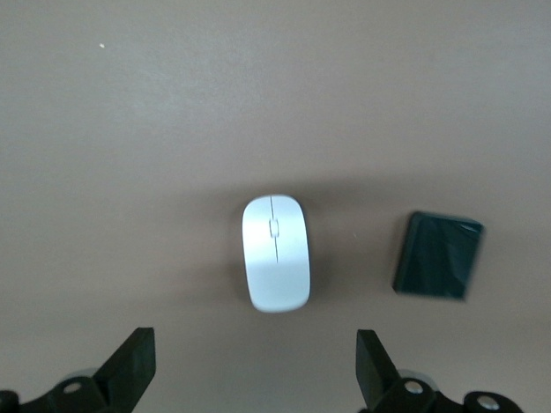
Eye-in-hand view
[request] Point to the mouse, then give the depth in mm. (Use null if it's out of view.)
[reply] (276,252), 311 millimeters
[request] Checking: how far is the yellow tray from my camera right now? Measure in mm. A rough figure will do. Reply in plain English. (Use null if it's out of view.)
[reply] null
